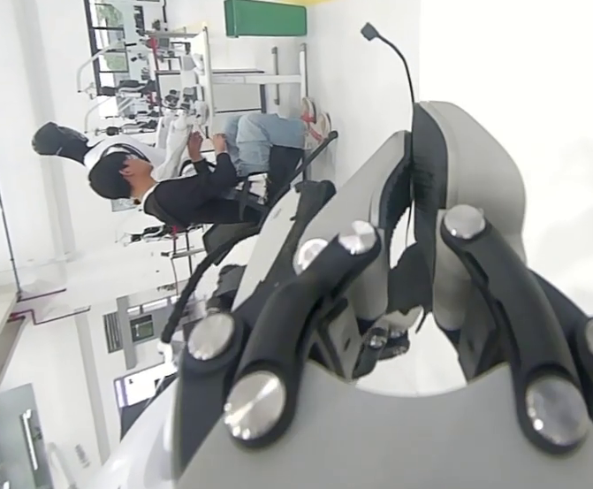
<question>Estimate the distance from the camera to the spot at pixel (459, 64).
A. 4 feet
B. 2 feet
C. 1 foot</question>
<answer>C</answer>
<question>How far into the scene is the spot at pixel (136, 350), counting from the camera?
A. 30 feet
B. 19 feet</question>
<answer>B</answer>
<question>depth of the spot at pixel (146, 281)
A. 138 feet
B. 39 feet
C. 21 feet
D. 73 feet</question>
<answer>C</answer>
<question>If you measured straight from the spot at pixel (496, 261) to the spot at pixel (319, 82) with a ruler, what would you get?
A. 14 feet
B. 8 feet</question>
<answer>B</answer>
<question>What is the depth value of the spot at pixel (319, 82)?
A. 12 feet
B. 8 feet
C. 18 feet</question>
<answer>B</answer>
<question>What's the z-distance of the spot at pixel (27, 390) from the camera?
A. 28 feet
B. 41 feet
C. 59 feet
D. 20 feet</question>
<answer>D</answer>
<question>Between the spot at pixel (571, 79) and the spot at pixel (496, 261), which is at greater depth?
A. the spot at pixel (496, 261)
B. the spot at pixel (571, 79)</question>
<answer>B</answer>
